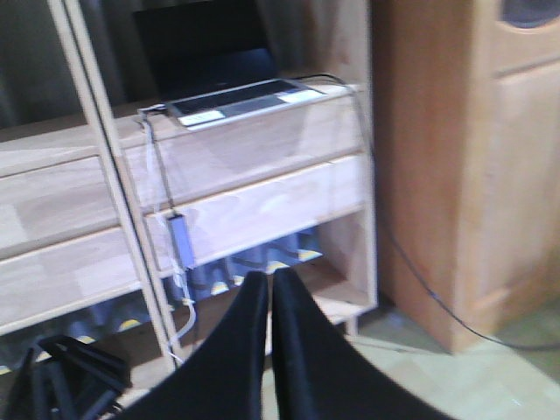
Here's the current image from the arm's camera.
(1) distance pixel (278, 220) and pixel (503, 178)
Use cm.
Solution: They're about 55.6 cm apart.
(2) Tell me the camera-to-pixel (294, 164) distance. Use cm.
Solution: Its depth is about 101.2 cm.
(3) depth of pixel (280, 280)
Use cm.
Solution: Approximately 10.9 cm.
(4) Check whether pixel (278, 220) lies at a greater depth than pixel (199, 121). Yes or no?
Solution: yes
